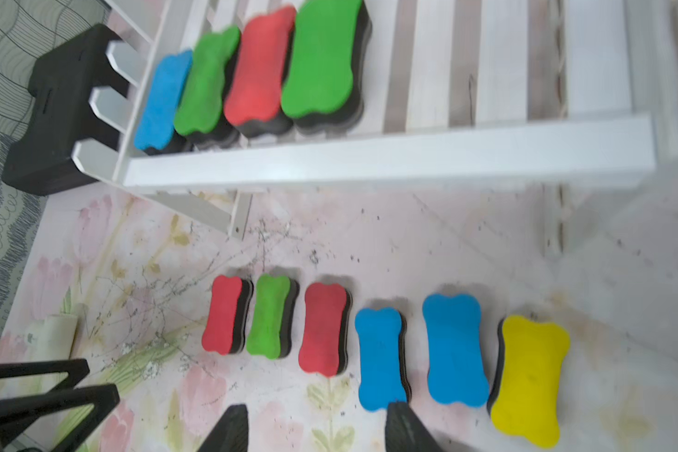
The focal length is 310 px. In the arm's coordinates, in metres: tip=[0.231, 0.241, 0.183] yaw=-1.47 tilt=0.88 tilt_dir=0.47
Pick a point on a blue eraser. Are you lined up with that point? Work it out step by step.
Blue eraser: pixel (381, 358)
Spot straight below the gripper: (398, 385)
Error right in the picture ≈ -0.011 m
Error up in the picture ≈ 0.017 m
Picture right, in the arm's axes = (cos(yaw), sin(yaw)) = (cos(-1.47), sin(-1.47)) = (0.101, -0.995)
Picture up, in the arm's axes = (-sin(yaw), cos(yaw)) = (0.995, 0.101)
Move = error right * picture right + error up * picture up = -0.011 * (0.101, -0.995) + 0.017 * (0.995, 0.101) = (0.016, 0.013) m
Target = tip + move = (0.231, 0.241) + (0.016, 0.013) = (0.247, 0.254) m
Distance to move = sqrt(0.016^2 + 0.013^2) = 0.021 m
Lined up (within 0.02 m)? 0.021 >= 0.02, so no
